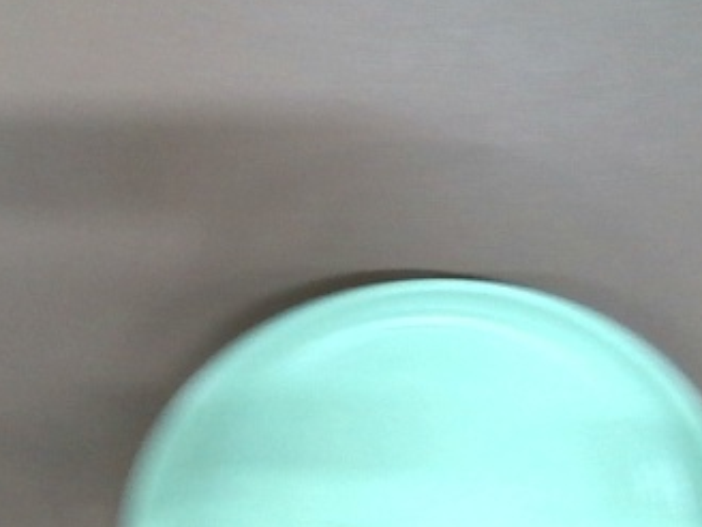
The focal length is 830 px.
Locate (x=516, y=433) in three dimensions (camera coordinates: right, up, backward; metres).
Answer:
(0.055, -0.057, -0.278)

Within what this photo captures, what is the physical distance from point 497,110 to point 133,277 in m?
0.127

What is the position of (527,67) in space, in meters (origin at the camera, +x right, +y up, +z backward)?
(0.053, 0.059, -0.259)

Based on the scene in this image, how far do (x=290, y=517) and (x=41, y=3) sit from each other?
0.610 feet

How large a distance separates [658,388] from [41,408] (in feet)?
0.663

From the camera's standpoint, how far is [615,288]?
27.3 cm

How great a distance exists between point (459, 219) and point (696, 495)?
0.117 m

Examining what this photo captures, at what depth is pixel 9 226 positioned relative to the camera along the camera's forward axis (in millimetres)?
265

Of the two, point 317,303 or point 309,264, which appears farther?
point 309,264

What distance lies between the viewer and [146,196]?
10.42 inches

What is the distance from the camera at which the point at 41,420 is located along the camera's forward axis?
0.278m

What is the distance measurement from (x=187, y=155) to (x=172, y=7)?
4.5 cm

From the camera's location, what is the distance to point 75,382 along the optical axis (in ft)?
0.905

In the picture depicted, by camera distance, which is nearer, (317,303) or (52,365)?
(317,303)

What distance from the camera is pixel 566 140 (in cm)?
26.4

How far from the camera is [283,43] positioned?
0.842 ft

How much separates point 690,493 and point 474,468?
0.069 meters

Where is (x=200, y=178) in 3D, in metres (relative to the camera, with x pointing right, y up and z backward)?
(-0.048, 0.027, -0.264)

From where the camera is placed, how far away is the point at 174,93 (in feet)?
0.849

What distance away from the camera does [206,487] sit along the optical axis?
27.8cm
